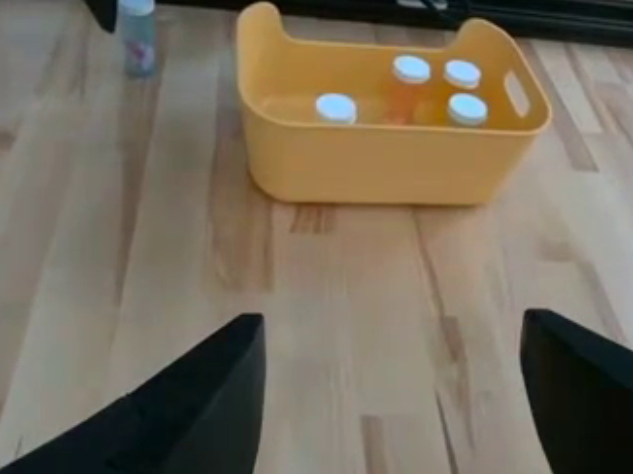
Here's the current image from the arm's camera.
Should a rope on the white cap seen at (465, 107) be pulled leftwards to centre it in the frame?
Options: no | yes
yes

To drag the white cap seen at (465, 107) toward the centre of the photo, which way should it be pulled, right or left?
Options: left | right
left

